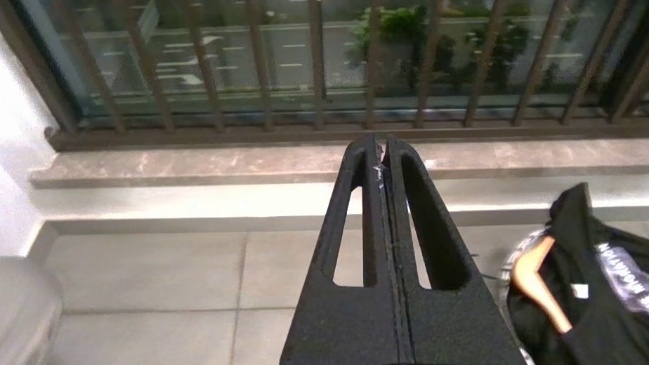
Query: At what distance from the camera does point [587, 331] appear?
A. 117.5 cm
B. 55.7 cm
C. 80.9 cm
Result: C
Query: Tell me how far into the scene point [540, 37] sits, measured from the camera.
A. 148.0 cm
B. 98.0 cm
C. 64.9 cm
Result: B
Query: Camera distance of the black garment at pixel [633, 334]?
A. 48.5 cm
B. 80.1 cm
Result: B
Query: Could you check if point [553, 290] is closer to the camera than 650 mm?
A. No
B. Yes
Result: A
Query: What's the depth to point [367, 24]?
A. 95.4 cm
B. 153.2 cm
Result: A
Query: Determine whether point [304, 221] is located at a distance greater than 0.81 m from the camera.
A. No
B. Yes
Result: B
